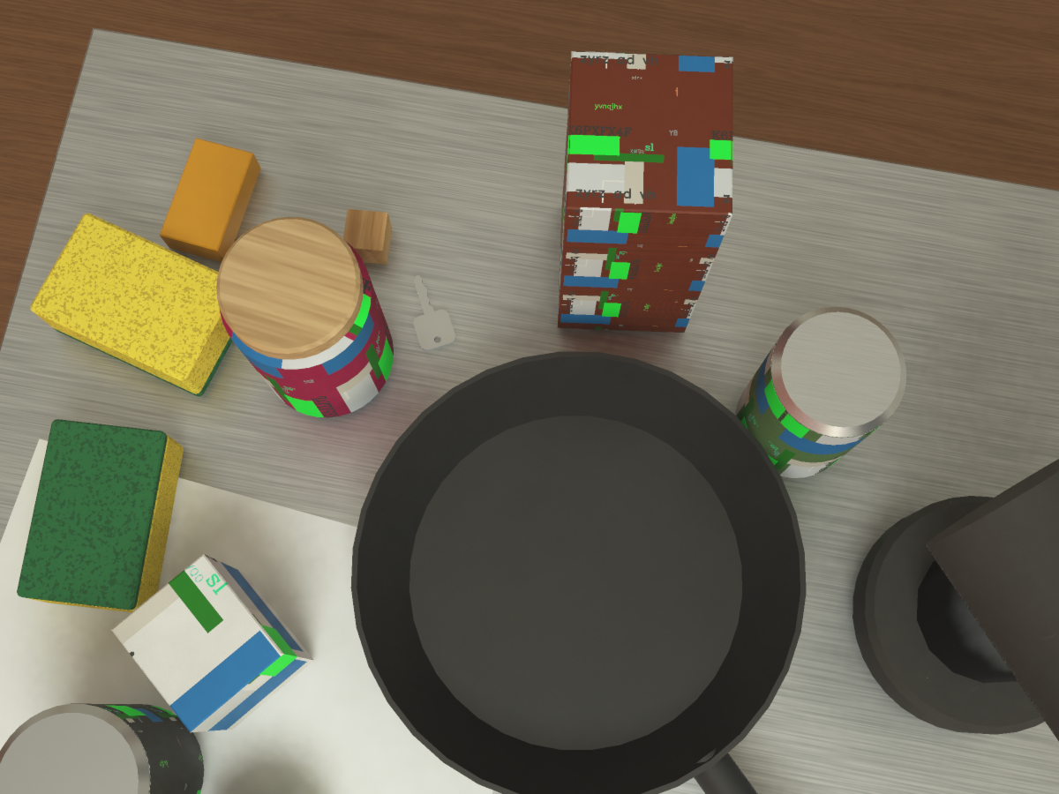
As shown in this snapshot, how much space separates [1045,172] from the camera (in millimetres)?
1700

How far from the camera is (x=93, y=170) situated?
778 millimetres

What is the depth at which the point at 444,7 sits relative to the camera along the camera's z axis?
175.8 cm

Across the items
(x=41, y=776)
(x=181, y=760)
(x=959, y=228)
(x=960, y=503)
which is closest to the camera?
(x=41, y=776)

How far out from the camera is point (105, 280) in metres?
0.718

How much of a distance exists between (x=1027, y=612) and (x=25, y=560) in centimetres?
49.7

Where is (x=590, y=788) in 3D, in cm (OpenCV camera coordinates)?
(3.2, 20.1, 65.9)

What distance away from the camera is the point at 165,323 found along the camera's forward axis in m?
0.712

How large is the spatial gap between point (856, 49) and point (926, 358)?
3.643ft

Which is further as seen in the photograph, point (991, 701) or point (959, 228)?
point (959, 228)

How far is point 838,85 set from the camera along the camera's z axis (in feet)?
5.675

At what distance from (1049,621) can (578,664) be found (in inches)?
10.52

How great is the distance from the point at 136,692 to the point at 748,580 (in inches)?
13.51

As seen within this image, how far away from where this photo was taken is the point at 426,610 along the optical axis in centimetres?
71.1

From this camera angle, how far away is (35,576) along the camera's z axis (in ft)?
2.228

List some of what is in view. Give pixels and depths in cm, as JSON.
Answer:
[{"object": "box", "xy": [212, 646], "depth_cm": 62.0}, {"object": "key", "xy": [431, 322], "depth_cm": 75.1}]

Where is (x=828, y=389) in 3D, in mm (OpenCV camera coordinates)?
(144, -4, 619)

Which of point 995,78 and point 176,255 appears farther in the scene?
point 995,78
